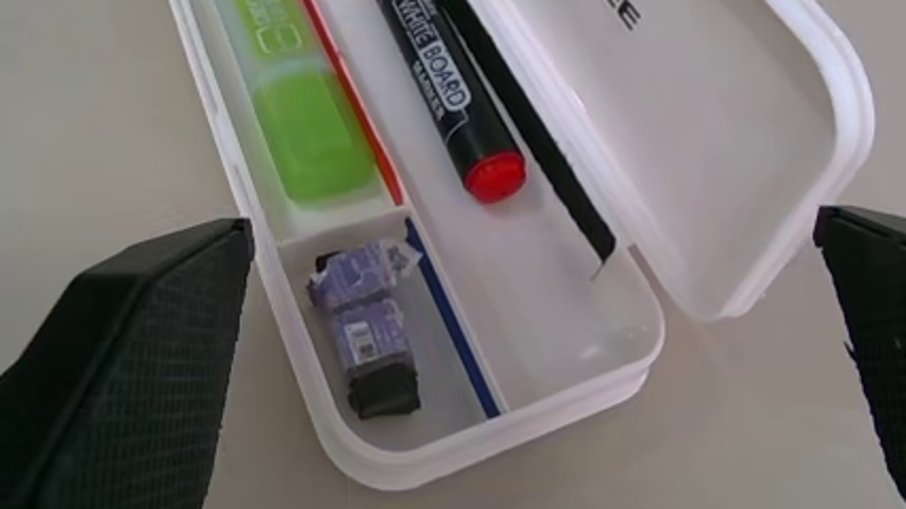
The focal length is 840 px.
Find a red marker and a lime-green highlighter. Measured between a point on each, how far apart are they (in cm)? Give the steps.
Red marker: at (489, 160), depth ≈ 21.2 cm
Lime-green highlighter: at (308, 124), depth ≈ 21.7 cm
Difference in the image plane ≈ 4.8 cm
Depth difference = 21.7 - 21.2 = 0.5 cm
Straight-line distance = √(difference in the image plane² + depth difference²) = √(4.8² + 0.5²) = 4.8 cm
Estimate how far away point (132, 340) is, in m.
0.07
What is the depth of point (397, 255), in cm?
20.1
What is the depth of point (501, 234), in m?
0.21
